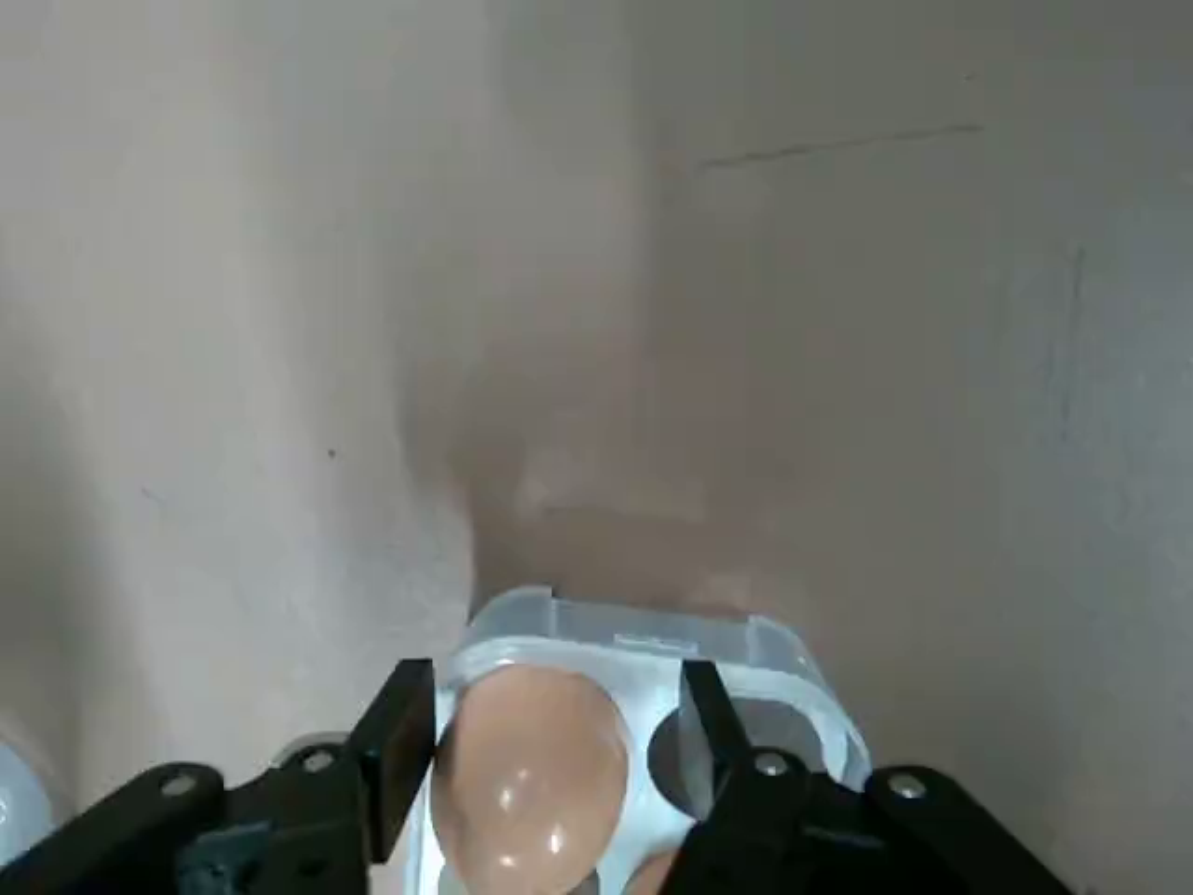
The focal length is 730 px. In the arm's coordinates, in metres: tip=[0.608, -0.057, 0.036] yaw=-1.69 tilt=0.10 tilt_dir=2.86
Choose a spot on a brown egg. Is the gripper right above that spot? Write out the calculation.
Brown egg: at (534, 756)
Spot straight below the gripper: (561, 692)
Offset right in the picture ~ -0.004 m
Offset up in the picture ~ 0.000 m
Picture right, in the arm's axes = (cos(yaw), sin(yaw)) = (cos(-1.69), sin(-1.69)) = (-0.119, -0.993)
Picture up, in the arm's axes = (-sin(yaw), cos(yaw)) = (0.993, -0.119)
Move = offset right * picture right + offset up * picture up = -0.004 * (-0.119, -0.993) + 0.000 * (0.993, -0.119) = (0.000, 0.004) m
New position = tip + move = (0.608, -0.057) + (0.000, 0.004) = (0.608, -0.053) m
Length of the move = sqrt(0.000**2 + 0.004**2) = 0.004 m
Lined up (within 0.02 m)? 0.004 < 0.02, so yes
